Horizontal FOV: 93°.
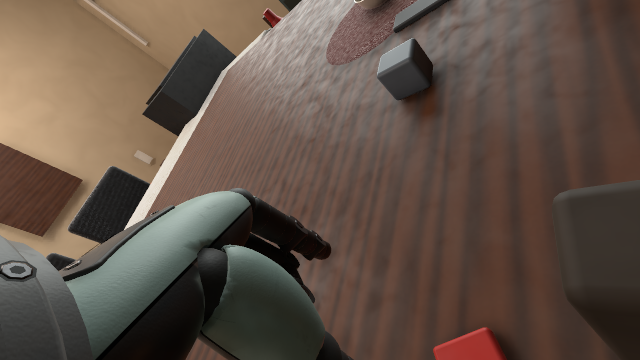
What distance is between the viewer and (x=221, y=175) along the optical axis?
0.91m

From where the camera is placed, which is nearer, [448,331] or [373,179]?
[448,331]

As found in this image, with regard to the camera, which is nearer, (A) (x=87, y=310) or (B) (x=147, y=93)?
(A) (x=87, y=310)

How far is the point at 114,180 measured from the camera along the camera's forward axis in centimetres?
200.1

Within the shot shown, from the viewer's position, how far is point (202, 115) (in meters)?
1.80

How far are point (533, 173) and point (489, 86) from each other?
138 mm

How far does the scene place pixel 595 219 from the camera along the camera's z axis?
0.376ft

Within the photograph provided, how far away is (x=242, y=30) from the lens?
11.925 feet

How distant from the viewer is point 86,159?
3611mm

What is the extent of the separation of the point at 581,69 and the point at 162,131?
4729mm

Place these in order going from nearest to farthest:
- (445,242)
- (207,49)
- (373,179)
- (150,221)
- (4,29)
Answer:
(150,221) → (445,242) → (373,179) → (207,49) → (4,29)

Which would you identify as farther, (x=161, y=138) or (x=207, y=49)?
(x=161, y=138)

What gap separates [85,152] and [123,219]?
7.513 feet

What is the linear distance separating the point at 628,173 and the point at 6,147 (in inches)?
177.18

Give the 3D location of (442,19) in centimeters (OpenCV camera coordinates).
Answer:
(20.4, -26.8, 50.7)

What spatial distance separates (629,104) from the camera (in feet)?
0.83

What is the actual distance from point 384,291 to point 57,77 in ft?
15.49

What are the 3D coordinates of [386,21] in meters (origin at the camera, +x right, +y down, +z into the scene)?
(0.141, -0.336, 0.646)

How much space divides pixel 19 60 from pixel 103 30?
1.03 metres

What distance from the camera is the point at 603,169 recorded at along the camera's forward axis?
0.24m

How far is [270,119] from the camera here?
85.7 centimetres

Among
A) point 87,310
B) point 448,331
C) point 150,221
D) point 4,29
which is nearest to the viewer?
point 87,310

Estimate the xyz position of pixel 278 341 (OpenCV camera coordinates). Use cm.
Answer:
(-1.0, 3.9, 7.4)
